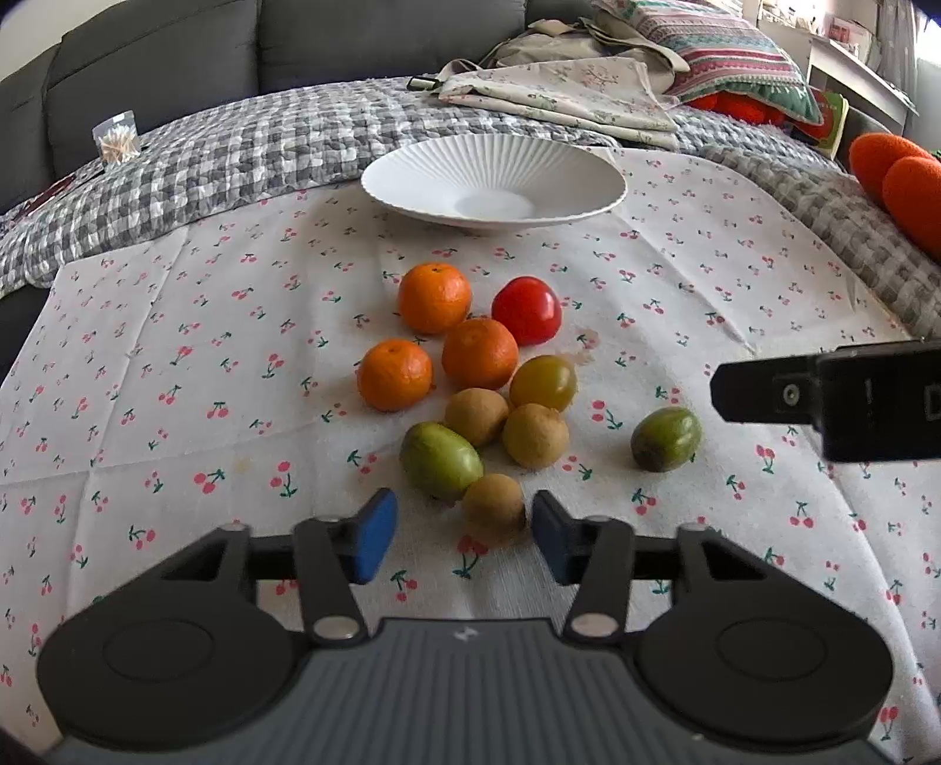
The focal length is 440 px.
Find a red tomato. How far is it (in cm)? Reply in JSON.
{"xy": [525, 311], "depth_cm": 22.9}
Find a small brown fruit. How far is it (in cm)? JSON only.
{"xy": [493, 509], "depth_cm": 15.6}
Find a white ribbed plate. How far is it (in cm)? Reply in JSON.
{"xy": [494, 177], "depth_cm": 37.9}
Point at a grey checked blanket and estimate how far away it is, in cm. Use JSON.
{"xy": [236, 153], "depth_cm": 37.4}
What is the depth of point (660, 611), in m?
0.142
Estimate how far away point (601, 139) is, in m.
0.417
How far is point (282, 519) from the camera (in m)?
0.173
